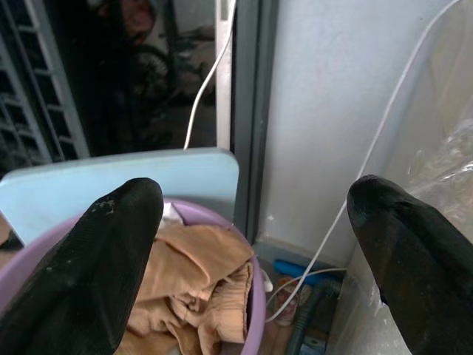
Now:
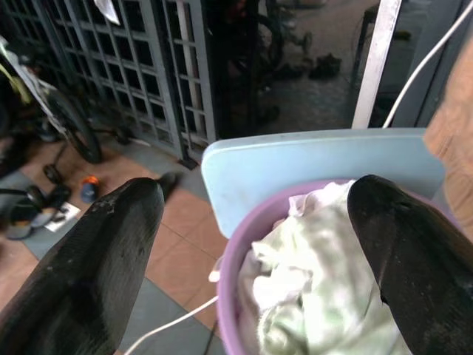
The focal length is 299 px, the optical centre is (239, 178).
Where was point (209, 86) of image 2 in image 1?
[77, 115]
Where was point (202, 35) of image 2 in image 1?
[61, 64]
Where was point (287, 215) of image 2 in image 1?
hidden
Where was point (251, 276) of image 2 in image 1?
hidden
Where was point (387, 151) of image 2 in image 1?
[184, 163]
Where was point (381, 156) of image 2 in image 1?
[180, 168]
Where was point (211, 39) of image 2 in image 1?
[74, 70]
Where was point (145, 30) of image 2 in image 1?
[2, 60]
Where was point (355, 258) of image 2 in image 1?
hidden
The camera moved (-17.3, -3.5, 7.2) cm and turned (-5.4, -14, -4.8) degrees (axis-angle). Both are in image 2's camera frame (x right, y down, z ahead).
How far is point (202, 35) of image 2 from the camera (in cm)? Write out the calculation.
In image 1: (61, 64)
Lens distortion: small
With the camera's turn undone = (61, 64) rotated by (5.4, 14, 4.8) degrees = (154, 33)
Disparity in x = 154 - 202 = -48 px
Pixels from centre = 154 - 239 = -85 px
Depth = (focal length × move right - pixels from centre × move ahead) / disparity = (299 × (-17.3) - (-85) × 7.2) / (-48) = (-5172.7 - (-612)) / (-48) = -4560.7 / (-48) = 95.0 cm
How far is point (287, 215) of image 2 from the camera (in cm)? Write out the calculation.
In image 1: hidden, so can't triangulate
Depth by eye ≈ 41.8 cm
